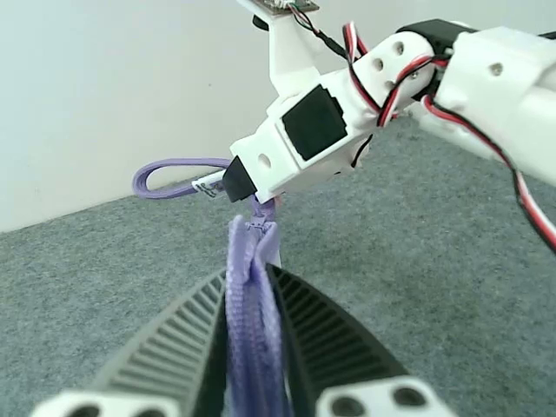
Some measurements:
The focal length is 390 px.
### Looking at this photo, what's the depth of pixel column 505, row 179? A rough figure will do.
0.64 m

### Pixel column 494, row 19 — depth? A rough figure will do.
0.69 m

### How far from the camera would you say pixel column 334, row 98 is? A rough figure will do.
0.23 m

